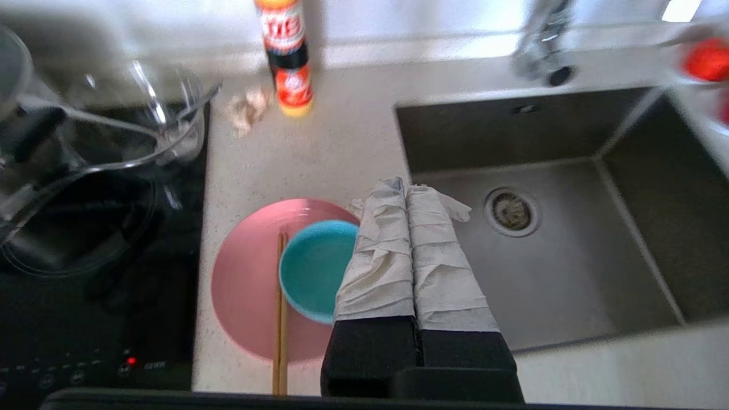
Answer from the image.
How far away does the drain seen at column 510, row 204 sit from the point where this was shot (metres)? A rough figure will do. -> approx. 0.77 metres
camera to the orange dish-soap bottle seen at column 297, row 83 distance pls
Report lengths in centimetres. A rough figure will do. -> approx. 53 centimetres
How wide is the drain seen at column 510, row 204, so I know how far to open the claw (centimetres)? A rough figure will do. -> approx. 12 centimetres
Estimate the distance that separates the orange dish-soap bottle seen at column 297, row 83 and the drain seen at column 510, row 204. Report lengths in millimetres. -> approx. 499 millimetres
